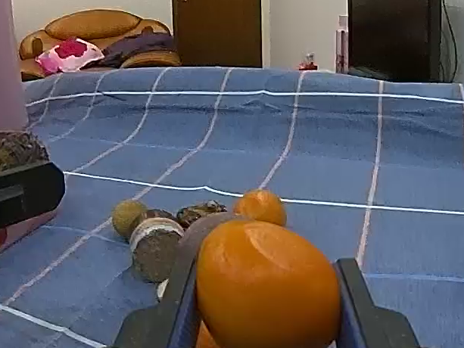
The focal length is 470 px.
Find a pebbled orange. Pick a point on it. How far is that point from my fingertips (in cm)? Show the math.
Where the fingertips would meet: pixel (265, 279), depth ≈ 12.9 cm
Pebbled orange: pixel (263, 206), depth ≈ 28.7 cm
Ahead = object depth − fingertip depth = 28.7 − 12.9 = 15.8 cm
Right of the fingertips ≈ -0.1 cm
Down from the fingertips ≈ -0.2 cm
Total distance = √(ahead² + right² + down²) = √(15.8² + (-0.1)² + (-0.2)²) = 15.8 cm
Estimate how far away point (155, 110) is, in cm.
53.7
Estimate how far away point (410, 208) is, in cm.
33.3
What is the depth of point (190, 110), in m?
0.523
